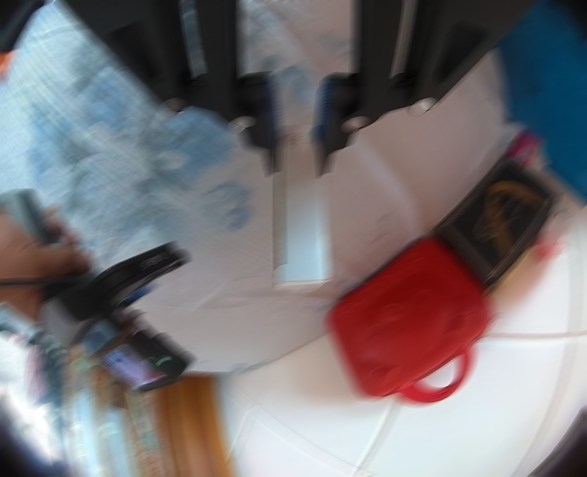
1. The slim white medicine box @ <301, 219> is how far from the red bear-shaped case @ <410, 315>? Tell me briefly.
They're about 34.4 cm apart.
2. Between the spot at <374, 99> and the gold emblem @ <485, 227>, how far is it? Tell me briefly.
Best guess: 44.5 cm.
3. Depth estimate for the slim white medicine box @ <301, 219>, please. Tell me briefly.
The slim white medicine box @ <301, 219> sits about 8.2 cm away.
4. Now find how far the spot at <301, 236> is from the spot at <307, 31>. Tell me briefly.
Looks like 21.6 cm.
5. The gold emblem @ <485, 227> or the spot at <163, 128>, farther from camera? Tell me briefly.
The gold emblem @ <485, 227> is farther.
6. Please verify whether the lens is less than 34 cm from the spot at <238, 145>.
Yes
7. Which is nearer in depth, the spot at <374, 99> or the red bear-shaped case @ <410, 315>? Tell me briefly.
The spot at <374, 99> is the nearer one.
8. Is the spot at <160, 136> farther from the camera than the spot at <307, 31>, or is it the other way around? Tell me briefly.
Farther: the spot at <160, 136>
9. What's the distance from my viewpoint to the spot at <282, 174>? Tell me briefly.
That's 8.6 cm.
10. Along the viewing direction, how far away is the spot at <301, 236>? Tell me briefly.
Roughly 8.1 cm from the viewpoint.
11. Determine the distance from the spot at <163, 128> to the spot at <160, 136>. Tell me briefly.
Approximately 1.0 cm.
